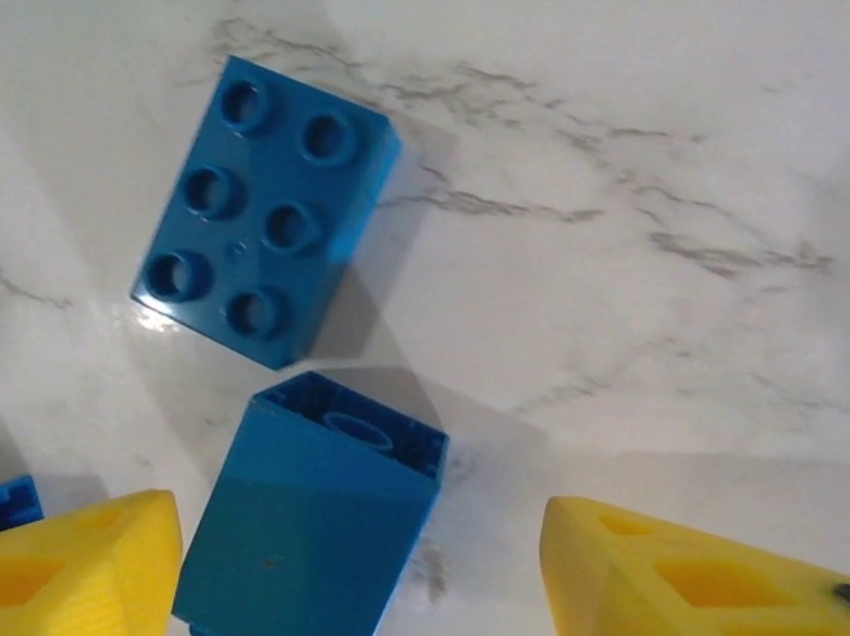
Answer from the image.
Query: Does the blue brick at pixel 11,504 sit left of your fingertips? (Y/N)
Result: Y.
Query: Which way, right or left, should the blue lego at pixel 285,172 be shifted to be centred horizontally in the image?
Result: right
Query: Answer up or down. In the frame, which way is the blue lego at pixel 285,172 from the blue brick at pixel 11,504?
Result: up
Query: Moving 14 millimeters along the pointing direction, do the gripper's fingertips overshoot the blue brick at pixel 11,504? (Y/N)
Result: N.
